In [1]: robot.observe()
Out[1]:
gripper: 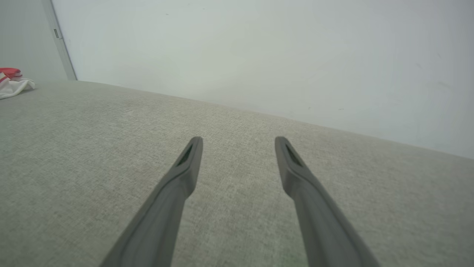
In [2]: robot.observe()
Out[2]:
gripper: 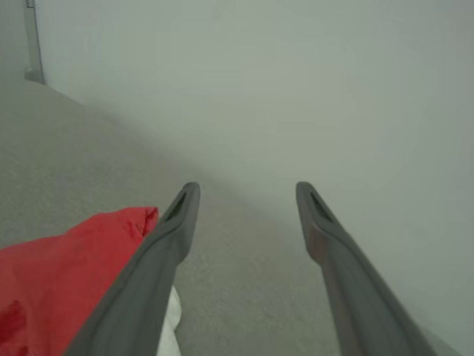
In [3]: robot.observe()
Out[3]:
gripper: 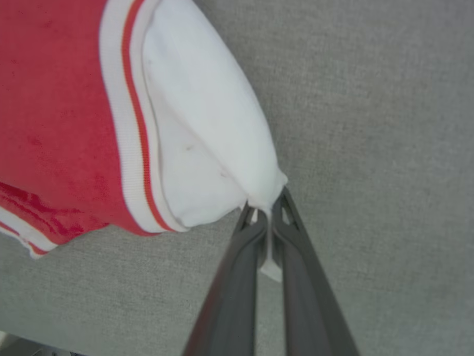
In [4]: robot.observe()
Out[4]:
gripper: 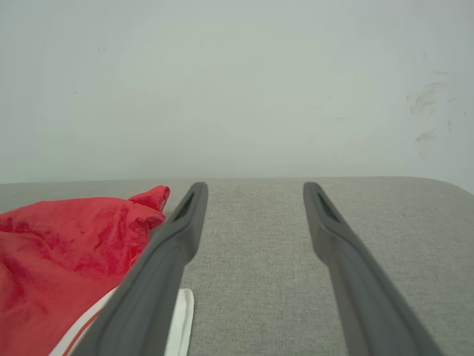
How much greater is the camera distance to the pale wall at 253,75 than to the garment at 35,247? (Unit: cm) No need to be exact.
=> 28
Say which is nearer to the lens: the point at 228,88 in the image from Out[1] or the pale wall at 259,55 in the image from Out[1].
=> pale wall at 259,55 in the image from Out[1]
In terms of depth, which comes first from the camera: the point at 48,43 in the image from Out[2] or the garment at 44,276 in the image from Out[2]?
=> garment at 44,276 in the image from Out[2]
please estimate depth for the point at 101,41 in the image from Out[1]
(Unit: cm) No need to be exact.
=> 64
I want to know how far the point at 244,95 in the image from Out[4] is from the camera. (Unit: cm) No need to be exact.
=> 57
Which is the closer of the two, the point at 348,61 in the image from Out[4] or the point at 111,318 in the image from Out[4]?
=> point at 111,318 in the image from Out[4]
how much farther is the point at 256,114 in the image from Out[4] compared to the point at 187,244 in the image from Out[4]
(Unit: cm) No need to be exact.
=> 50
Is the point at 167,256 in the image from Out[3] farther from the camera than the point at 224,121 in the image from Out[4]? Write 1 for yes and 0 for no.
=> 0
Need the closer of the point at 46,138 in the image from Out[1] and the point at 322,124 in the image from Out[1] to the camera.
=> point at 46,138 in the image from Out[1]
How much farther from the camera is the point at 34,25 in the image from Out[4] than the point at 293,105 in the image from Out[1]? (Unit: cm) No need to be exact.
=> 10
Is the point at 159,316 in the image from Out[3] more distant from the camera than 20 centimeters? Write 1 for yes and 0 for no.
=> 0
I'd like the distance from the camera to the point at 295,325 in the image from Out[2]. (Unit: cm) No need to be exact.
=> 29
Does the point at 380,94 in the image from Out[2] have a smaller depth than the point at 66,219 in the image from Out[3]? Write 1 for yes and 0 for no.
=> 0
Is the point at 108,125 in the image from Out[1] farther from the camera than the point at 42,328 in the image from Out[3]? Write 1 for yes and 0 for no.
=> 1
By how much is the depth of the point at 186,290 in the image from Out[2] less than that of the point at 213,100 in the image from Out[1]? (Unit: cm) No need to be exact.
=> 27
